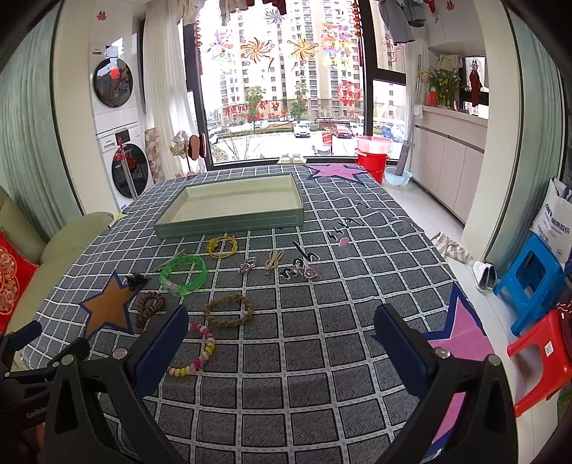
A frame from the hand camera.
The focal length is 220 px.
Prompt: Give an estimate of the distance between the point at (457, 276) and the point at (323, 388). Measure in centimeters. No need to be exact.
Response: 123 cm.

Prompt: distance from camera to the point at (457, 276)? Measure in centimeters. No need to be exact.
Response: 93 cm.

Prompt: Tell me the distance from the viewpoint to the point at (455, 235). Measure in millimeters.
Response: 1216 mm.

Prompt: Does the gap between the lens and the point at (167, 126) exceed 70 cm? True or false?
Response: True.

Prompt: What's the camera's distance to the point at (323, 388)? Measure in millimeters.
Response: 168 mm.

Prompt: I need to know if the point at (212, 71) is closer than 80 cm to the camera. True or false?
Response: False.

